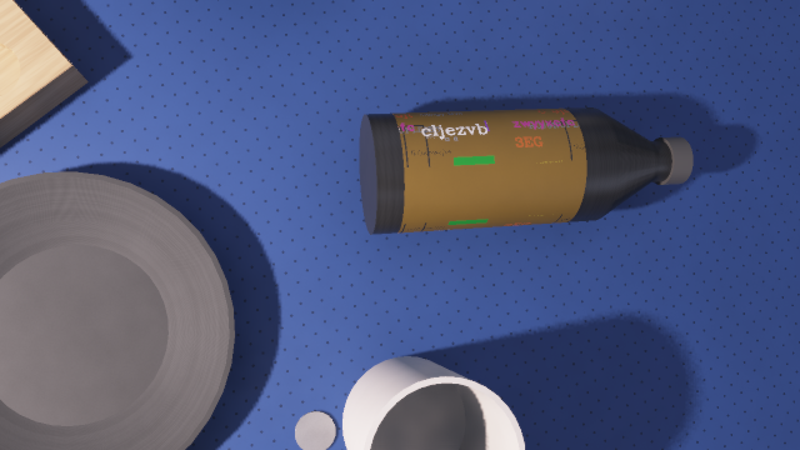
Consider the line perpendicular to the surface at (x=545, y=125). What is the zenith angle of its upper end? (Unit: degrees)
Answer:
33 deg
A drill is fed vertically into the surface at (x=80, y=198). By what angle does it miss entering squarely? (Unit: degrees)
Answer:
33 deg
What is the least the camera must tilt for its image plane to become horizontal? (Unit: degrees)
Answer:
12 deg
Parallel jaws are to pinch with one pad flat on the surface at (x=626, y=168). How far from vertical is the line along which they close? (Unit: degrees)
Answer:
32 deg
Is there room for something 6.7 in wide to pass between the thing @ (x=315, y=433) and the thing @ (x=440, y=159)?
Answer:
nope
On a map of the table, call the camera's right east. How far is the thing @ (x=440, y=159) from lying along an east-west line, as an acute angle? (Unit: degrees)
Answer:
5 deg
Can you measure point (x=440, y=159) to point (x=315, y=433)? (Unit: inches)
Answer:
7.1 in
